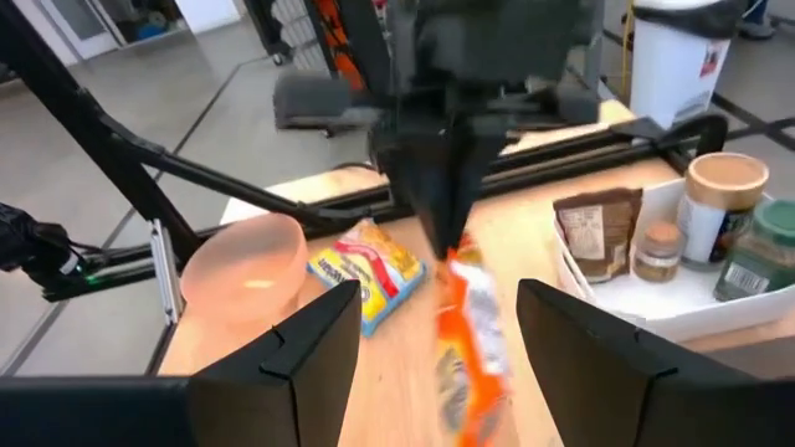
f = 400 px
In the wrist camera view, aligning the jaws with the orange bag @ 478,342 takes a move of 0.029 meters right and 0.068 meters down.
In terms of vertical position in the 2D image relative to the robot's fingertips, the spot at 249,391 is further down.
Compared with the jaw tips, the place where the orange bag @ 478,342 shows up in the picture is lower.
